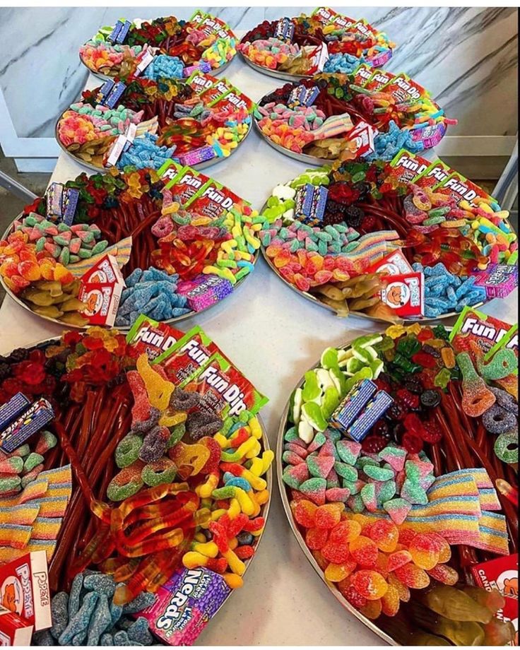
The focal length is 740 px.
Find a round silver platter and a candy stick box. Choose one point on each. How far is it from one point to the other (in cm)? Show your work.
Round silver platter: at (266, 477), depth ≈ 96.1 cm
Candy stick box: at (405, 294), depth ≈ 112.1 cm
Offset in the image plane ≈ 32.1 cm
Depth offset = 112.1 - 96.1 = 16.0 cm
Distance = sqrt(offset in the image plane^2 + depth offset^2) = sqrt(32.1^2 + 16.0^2) = 35.9 cm
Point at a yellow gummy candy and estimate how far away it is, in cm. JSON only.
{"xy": [154, 383], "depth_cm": 98.5}
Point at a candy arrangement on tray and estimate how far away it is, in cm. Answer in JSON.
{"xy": [351, 116], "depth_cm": 149.3}
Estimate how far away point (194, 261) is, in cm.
117.4
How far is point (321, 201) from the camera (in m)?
1.270
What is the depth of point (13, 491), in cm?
91.7
